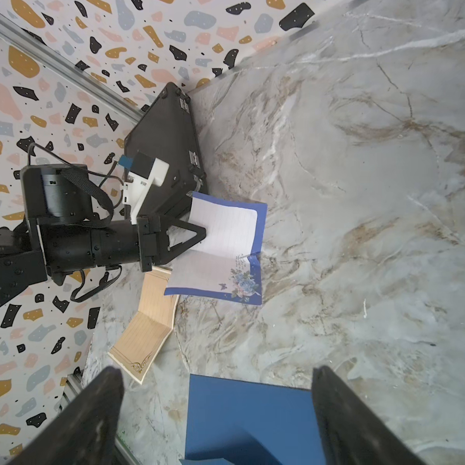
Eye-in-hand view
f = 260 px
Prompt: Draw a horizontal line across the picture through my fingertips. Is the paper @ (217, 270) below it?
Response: no

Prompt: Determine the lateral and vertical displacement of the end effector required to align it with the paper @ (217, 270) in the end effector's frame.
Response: left 4 mm and down 130 mm

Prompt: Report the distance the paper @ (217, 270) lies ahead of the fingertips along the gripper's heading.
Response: 255 mm

